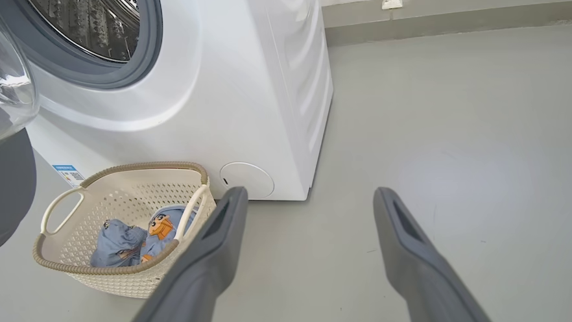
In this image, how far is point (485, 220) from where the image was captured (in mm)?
507

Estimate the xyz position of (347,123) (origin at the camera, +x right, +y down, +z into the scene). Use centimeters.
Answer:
(15.3, -9.3, 78.1)

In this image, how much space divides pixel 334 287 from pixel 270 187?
0.671ft

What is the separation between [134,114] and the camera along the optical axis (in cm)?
56.3

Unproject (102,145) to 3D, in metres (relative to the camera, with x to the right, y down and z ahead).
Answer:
(-0.352, -0.029, 0.621)

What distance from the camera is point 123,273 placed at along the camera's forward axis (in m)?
0.443

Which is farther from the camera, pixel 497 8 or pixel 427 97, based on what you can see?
pixel 497 8

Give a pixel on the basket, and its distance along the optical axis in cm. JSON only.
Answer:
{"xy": [132, 283], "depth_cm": 47.2}

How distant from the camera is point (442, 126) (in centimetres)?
69.0

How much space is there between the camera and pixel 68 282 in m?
0.629

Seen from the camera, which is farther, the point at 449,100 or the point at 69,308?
the point at 449,100

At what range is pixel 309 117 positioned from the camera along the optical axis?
24.40 inches

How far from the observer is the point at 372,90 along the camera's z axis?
86.0 cm

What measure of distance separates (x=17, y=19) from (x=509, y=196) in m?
0.858

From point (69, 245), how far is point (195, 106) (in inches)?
13.78

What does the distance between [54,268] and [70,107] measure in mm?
281

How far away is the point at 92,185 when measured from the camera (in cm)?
62.7

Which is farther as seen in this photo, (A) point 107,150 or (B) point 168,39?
(A) point 107,150
